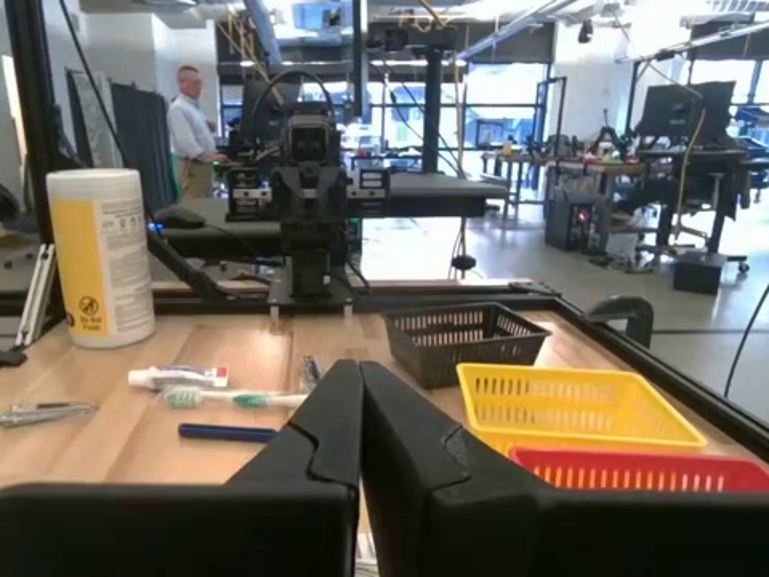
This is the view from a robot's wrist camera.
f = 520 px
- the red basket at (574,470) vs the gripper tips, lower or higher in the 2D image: lower
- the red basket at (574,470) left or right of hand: right
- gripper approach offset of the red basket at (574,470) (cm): 17.5
